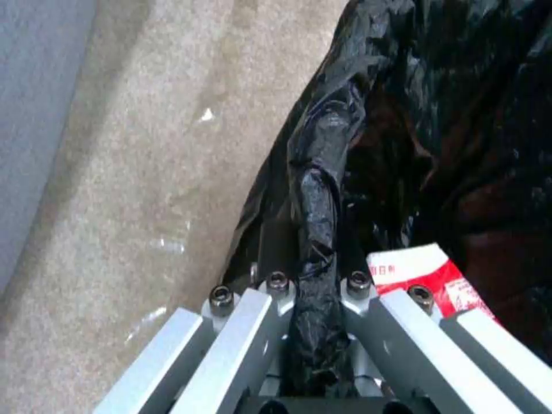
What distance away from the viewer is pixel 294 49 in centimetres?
53.6

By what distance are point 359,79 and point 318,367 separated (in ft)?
0.312

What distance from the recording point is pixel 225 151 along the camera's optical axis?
17.00 inches

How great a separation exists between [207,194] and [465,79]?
31.7 cm

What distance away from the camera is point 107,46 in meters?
0.432

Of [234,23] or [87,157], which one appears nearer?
[87,157]

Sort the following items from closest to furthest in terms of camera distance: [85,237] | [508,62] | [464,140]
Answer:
[508,62], [464,140], [85,237]

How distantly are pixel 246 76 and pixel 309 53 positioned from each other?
0.453 feet

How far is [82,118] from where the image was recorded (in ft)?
1.275

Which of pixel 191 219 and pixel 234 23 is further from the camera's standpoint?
pixel 234 23

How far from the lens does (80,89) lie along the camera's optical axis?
0.400 m

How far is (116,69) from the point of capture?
0.424m

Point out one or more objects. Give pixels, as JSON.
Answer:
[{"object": "packet", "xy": [428, 276]}]

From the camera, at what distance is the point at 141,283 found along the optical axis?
34.6 cm

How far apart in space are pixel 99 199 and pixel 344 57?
0.351 metres

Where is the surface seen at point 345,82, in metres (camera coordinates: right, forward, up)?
(0.031, 0.126, 0.042)

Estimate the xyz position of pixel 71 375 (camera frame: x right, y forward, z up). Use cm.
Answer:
(-22.1, 30.1, -13.4)

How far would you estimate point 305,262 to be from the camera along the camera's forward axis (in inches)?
3.73
